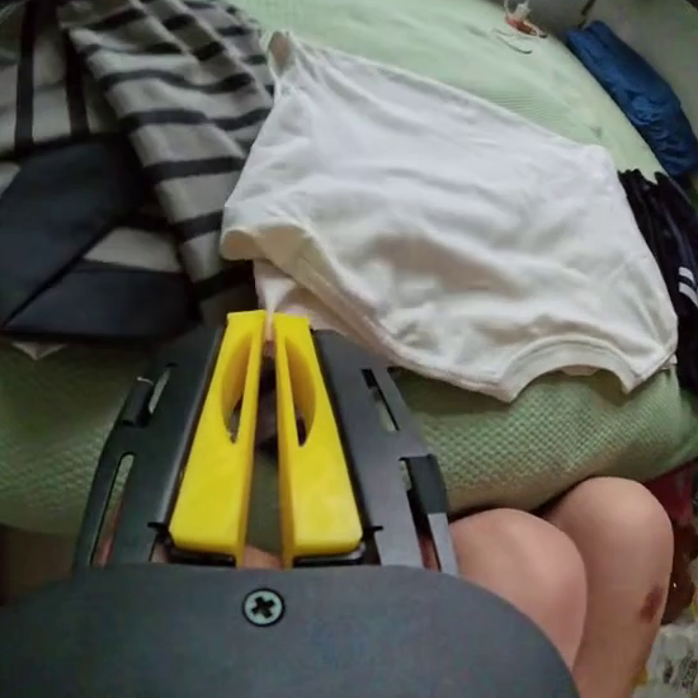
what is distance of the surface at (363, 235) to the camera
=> Approximately 0.220 metres.
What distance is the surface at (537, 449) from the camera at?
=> Approximately 0.272 metres.
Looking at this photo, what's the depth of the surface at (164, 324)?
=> Approximately 0.170 metres.
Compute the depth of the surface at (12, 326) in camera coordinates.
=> Approximately 0.111 metres.
